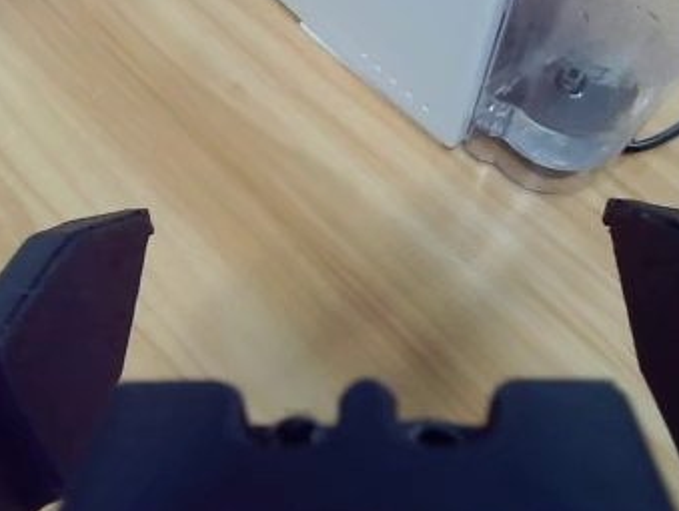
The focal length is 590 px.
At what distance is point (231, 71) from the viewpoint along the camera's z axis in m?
0.35

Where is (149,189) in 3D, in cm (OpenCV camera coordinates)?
(-10.0, -3.5, 31.8)

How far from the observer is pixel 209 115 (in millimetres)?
335

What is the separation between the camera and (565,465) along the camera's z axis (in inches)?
1.96

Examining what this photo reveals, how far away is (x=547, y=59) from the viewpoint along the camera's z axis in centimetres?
23.7

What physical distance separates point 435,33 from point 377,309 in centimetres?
13.1

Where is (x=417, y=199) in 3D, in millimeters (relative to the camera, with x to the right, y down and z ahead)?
(41, -30, 313)

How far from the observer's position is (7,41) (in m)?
0.36

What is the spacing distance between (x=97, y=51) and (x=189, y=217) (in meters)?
0.13

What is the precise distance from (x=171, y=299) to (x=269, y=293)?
48mm

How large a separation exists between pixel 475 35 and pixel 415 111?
8.1 centimetres

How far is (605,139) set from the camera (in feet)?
0.88

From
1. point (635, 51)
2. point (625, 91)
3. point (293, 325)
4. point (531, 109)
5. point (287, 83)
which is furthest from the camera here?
point (287, 83)

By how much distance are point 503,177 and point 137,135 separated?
202 millimetres

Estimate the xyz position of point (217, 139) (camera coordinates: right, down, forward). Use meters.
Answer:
(-0.067, -0.064, 0.329)

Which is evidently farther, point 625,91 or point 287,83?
point 287,83

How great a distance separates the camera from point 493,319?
28.8cm

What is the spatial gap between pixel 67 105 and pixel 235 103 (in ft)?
0.31

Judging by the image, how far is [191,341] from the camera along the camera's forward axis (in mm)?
286

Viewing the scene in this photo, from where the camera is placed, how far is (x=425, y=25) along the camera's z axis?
0.868ft

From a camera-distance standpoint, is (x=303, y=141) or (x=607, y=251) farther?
(x=303, y=141)

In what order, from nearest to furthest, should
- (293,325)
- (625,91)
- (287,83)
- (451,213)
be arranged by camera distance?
(625,91), (293,325), (451,213), (287,83)

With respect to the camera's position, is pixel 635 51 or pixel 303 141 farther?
pixel 303 141
